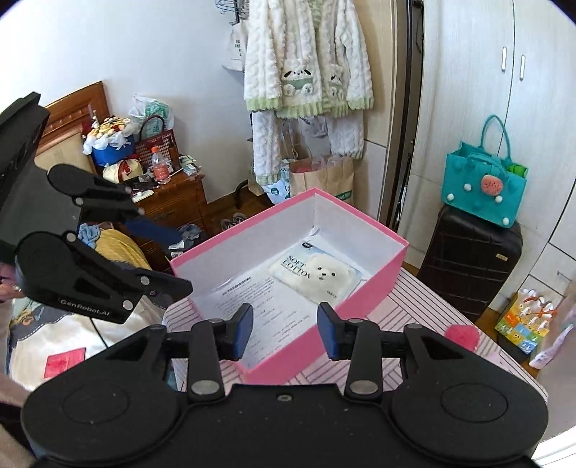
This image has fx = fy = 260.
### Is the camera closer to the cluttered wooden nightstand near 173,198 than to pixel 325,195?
No.

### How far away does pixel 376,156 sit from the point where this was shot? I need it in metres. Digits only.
1.249

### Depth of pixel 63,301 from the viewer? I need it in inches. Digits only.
4.6

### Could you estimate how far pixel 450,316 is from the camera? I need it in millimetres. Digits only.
383

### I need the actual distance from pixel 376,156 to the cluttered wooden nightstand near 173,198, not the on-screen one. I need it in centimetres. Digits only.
100.2

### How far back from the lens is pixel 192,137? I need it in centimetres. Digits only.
136.0

